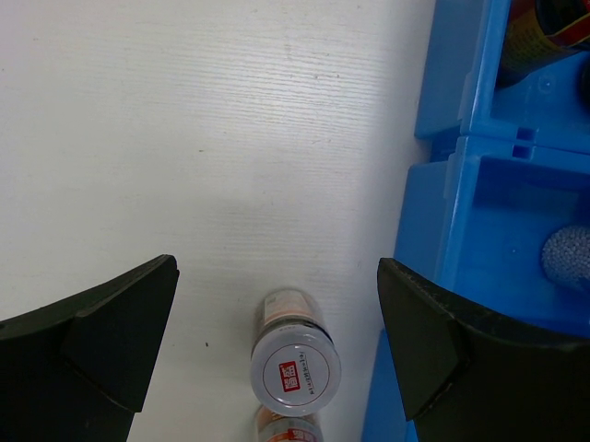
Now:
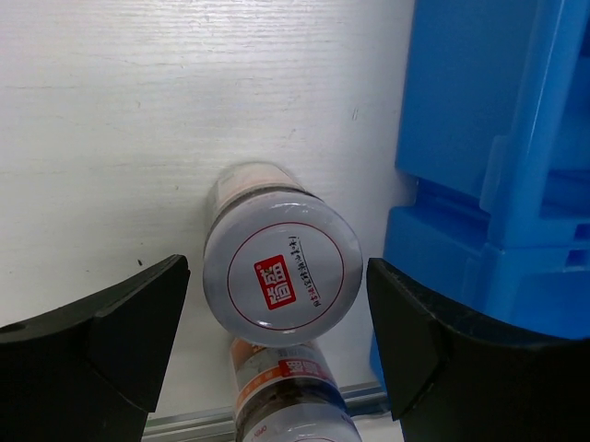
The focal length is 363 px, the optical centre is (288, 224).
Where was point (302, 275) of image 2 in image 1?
[305, 374]
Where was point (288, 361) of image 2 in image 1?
[294, 430]
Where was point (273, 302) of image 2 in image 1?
[287, 387]
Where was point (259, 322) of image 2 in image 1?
[278, 399]
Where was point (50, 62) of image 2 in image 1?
[179, 221]
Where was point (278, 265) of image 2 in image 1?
[292, 366]
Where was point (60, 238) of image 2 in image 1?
hidden
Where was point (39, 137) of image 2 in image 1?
hidden
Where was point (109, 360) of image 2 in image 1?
on the gripper
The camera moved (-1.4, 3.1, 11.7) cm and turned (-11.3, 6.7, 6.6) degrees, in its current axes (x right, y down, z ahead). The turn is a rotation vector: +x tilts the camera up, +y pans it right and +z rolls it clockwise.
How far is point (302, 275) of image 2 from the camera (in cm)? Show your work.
Match in image 1: (305, 374)
Lens distortion: small
With the camera's turn undone = (305, 374) rotated by (11.3, -6.7, -6.6) degrees = (275, 295)
Shift in x = 275 - 302 = -27 px
Pixels from centre = 275 - 288 = -13 px
Depth = (focal length × move right - pixels from centre × move ahead) / shift = (363 × (-1.4) - (-13) × 11.7) / (-27) = (-508.2 - (-152.1)) / (-27) = -356.1 / (-27) = 13.2 cm
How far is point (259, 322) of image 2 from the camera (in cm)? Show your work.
Match in image 1: (278, 399)
Lens distortion: small
With the camera's turn undone = (278, 399) rotated by (11.3, -6.7, -6.6) degrees = (252, 321)
Shift in x = 252 - 259 = -7 px, too small to triangulate
Depth by eye ≈ 13.6 cm
